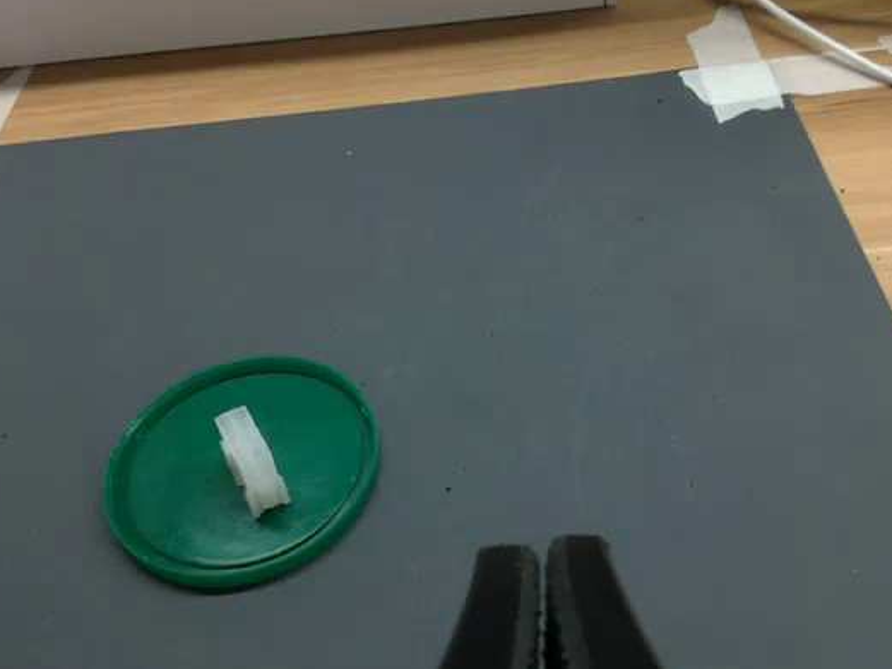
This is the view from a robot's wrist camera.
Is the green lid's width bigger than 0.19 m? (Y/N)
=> N
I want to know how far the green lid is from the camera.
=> The camera is 0.327 m from the green lid.
